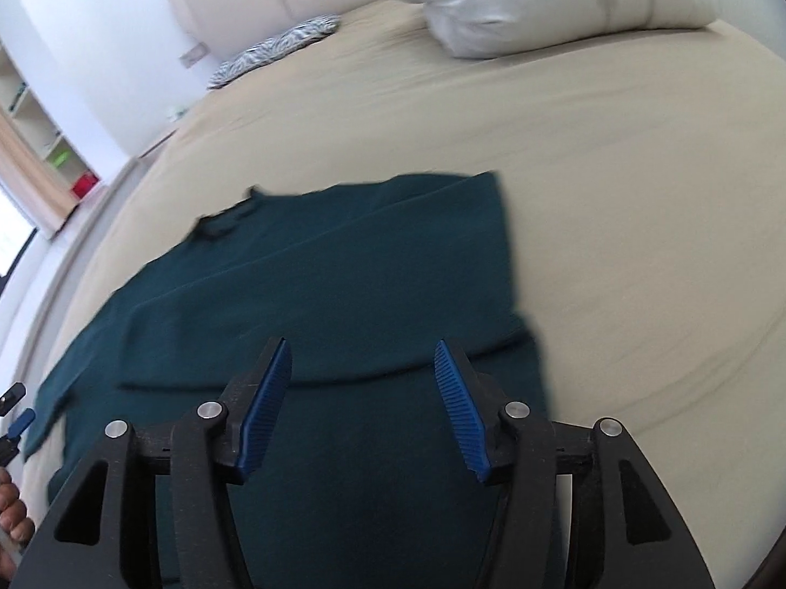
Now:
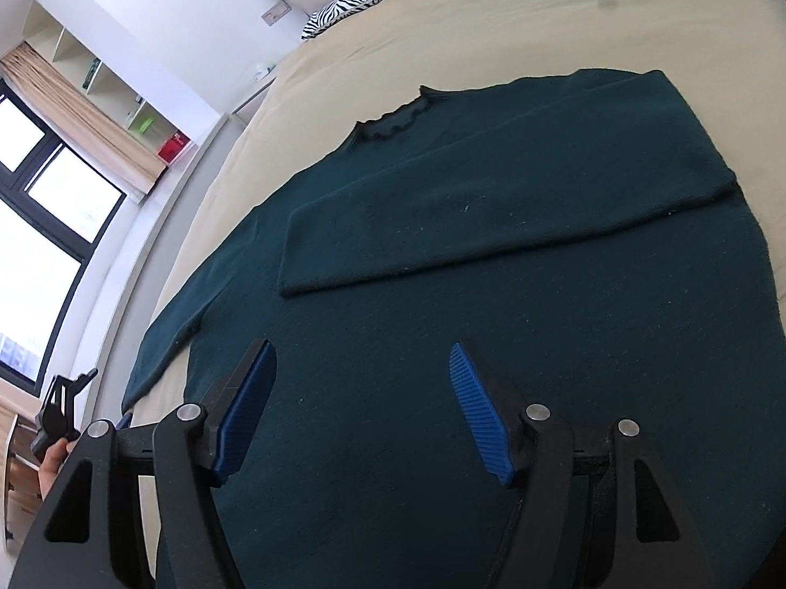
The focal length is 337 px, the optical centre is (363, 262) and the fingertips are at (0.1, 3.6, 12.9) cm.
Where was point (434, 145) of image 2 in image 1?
[244, 255]
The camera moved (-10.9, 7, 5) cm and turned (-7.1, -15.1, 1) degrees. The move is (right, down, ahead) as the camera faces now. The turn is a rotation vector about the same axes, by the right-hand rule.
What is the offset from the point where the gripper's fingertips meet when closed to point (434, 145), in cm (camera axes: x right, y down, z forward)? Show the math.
Same point in image 1: (244, 255)
Lens distortion: too large to triangulate
Depth ≈ 33.2 cm
Right of the camera ≈ 7.5 cm
Down from the camera ≈ -12.3 cm
From the fingertips = (right, down, depth) - fingertips = (7.5, -12.3, 33.2) - (0.1, 3.6, 12.9) = (7.4, -15.9, 20.3) cm
If I closed now, would that point be between the fingertips? no
